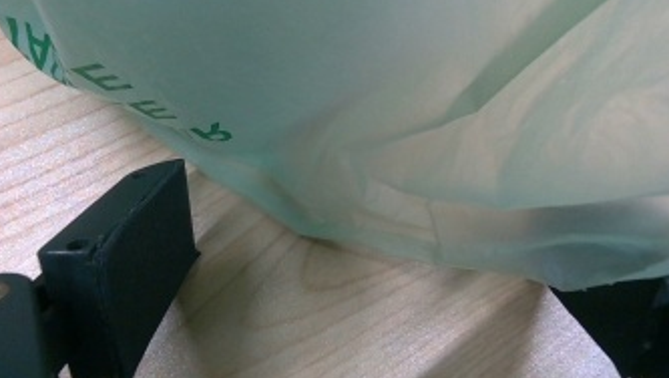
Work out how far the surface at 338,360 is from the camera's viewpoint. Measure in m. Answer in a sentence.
The camera is separated from the surface at 338,360 by 0.096 meters.

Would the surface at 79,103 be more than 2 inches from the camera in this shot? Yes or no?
yes

